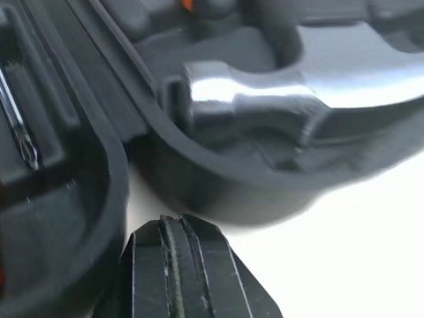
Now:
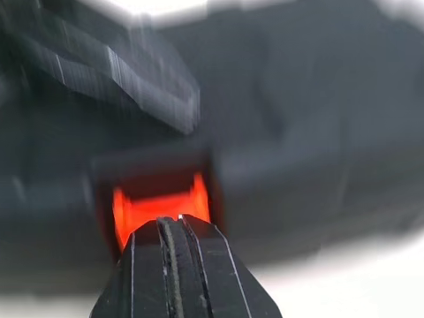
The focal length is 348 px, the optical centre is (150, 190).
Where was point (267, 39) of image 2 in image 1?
out of view
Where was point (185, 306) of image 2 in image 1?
on the gripper
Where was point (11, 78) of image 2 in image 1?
out of view
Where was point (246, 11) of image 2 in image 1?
out of view
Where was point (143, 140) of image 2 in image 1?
out of view
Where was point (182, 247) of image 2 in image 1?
on the gripper
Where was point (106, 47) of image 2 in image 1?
out of view
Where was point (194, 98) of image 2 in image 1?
out of view
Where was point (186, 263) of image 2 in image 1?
on the gripper
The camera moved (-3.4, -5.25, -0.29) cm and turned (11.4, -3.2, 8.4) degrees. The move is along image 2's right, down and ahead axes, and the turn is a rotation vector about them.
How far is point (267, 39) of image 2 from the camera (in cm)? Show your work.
Match in image 1: out of view, so can't triangulate
Estimated depth ≈ 13.7 cm
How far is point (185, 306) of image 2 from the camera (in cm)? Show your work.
Match in image 1: it moves with the camera, so can't triangulate
Estimated depth ≈ 5.9 cm
